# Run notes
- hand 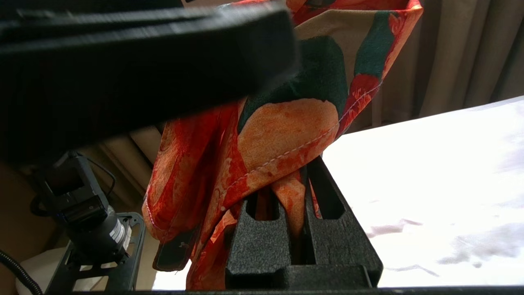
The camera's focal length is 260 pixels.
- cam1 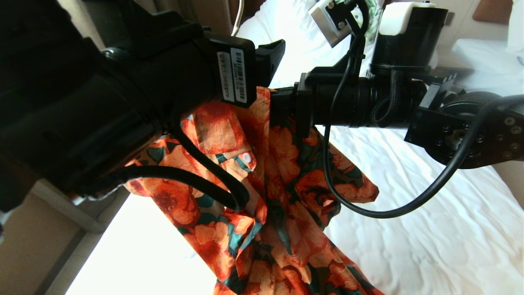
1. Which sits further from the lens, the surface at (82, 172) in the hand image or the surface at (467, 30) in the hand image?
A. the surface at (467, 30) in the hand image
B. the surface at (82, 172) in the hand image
A
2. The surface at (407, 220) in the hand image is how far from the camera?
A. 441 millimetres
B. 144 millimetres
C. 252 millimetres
A
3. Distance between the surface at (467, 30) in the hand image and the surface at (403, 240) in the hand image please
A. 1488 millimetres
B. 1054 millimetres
B
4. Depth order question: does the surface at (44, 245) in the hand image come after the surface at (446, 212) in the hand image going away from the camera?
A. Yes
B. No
A
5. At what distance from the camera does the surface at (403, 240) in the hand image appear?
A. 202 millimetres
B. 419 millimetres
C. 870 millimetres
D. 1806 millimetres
B
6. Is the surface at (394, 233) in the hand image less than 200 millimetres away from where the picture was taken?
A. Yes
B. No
B
